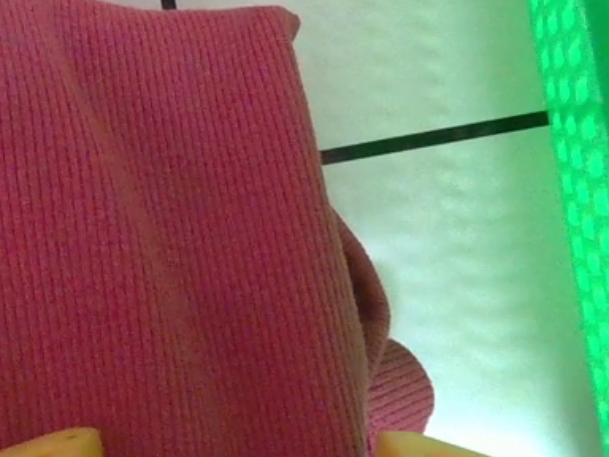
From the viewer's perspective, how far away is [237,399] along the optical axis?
0.100 metres

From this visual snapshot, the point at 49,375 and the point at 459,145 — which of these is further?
the point at 459,145

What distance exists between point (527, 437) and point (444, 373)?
0.025 meters

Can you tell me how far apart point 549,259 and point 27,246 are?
12.8 cm

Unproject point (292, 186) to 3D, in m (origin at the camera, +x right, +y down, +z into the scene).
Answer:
(-0.002, -0.007, 0.112)

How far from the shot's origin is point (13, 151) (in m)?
0.099

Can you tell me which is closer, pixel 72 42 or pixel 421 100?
pixel 72 42

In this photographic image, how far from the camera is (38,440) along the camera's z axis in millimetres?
80

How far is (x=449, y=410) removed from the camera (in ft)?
0.531

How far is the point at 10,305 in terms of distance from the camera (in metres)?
0.094

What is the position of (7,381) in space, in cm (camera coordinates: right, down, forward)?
(-4.6, 2.4, 9.2)

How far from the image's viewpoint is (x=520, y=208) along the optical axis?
168mm

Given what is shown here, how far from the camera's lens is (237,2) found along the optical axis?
0.558 feet

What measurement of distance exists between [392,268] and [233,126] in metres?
0.067

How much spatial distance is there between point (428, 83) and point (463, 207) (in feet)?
0.111

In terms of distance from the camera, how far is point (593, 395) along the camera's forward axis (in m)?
0.162

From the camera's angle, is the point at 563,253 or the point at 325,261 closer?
the point at 325,261

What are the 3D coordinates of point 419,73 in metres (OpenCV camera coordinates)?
(0.030, -0.041, 0.170)

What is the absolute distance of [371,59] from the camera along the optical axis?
170 mm

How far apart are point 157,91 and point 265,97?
0.020 m
